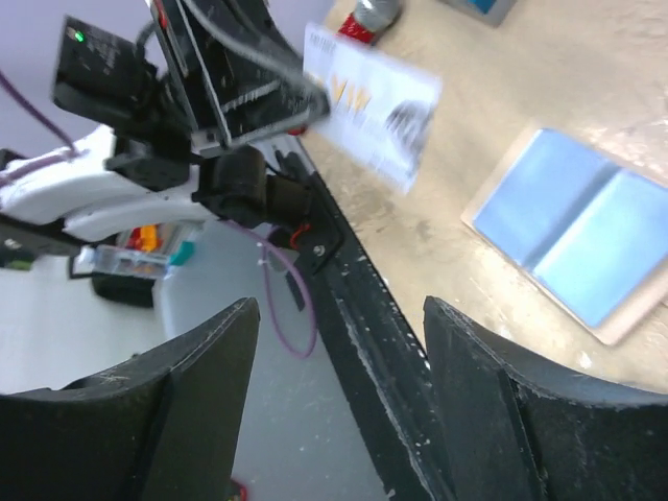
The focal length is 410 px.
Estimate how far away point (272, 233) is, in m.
0.603
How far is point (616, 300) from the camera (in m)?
0.260
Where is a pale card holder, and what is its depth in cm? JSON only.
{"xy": [567, 211], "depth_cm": 29.3}
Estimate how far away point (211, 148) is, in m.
0.267
